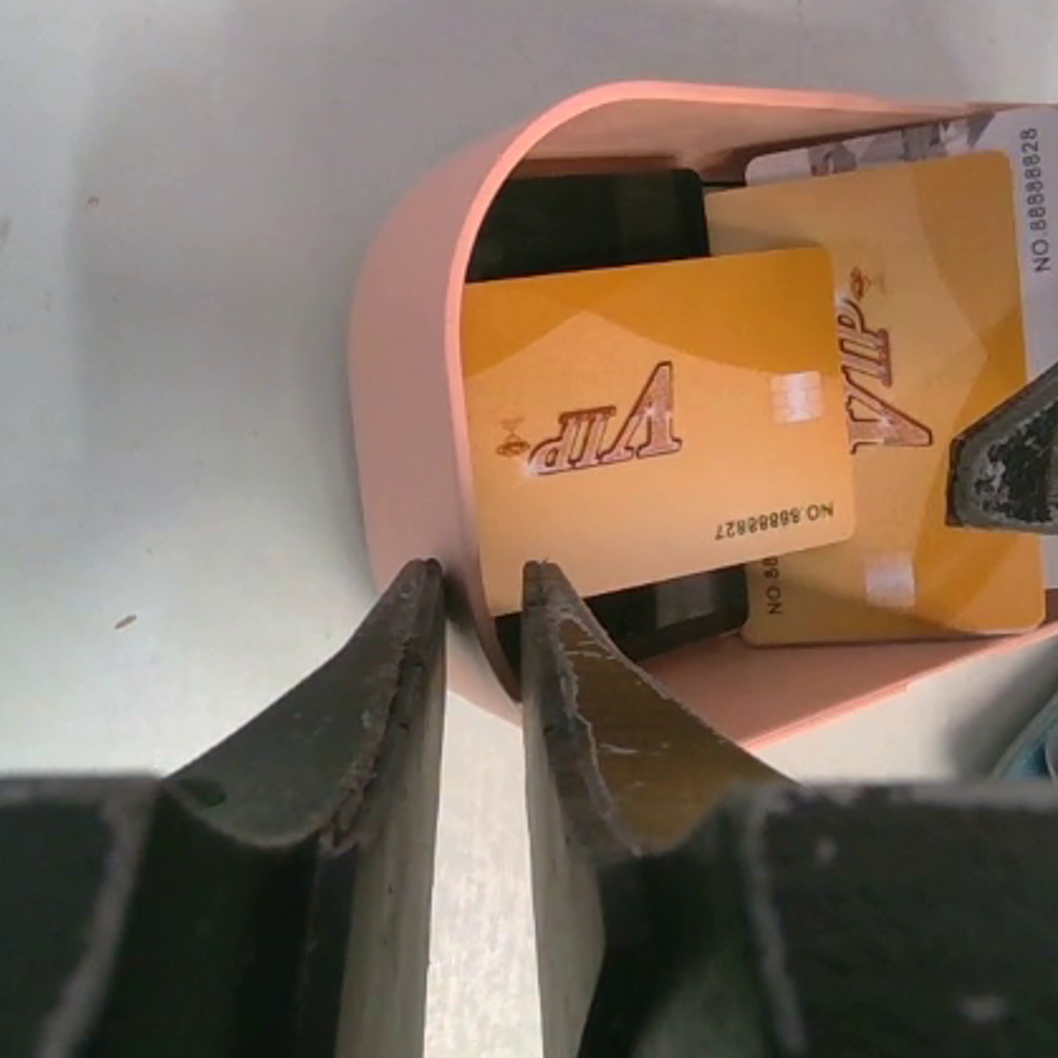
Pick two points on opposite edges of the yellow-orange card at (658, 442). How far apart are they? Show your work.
Real size ≈ 5.4 cm
Edge pixels: (639, 265), (674, 576)
Apparent size = sqrt((674 - 639)^2 + (576 - 265)^2) = 313 px
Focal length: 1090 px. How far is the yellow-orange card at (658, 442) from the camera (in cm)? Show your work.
Distance = focal length * real size / apparent size = 1090 * 5.4 / 313 = 18.8 cm
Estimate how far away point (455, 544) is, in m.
0.142
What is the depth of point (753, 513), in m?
0.193
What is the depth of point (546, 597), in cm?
12.6
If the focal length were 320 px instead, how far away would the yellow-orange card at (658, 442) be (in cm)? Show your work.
Distance = focal length * real size / apparent size = 320 * 5.4 / 313 = 5.5 cm
